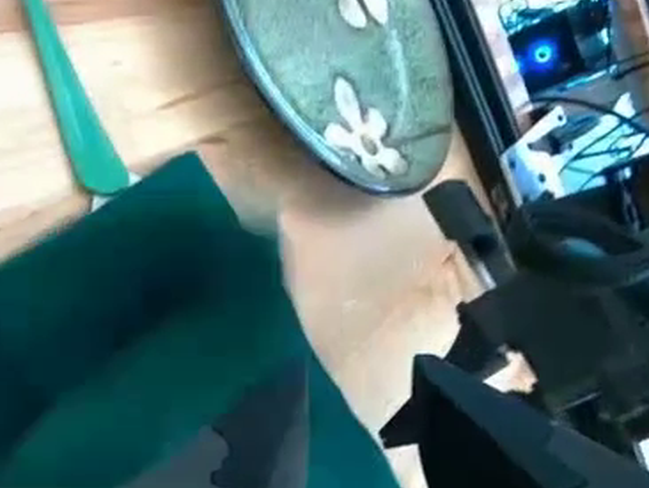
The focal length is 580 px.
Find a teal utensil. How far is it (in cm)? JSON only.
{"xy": [96, 164], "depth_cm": 22.5}
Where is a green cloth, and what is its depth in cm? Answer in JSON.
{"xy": [61, 373], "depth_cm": 19.9}
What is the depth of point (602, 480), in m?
0.062
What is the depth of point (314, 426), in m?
0.282
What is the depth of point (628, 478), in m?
0.062
